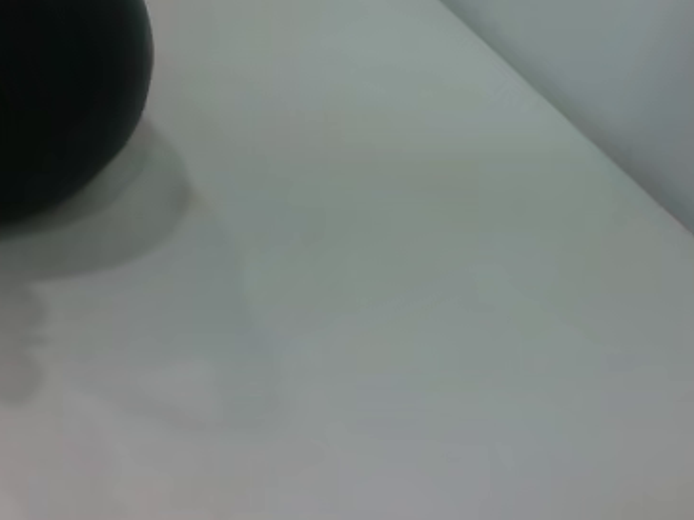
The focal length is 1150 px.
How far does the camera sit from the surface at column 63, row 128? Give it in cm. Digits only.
32.4
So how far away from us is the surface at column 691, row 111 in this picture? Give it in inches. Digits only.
18.1
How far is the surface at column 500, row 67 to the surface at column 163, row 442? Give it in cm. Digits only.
31.0
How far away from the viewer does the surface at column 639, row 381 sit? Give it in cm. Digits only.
37.6
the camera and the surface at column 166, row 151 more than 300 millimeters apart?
yes
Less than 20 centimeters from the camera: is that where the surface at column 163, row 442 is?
no
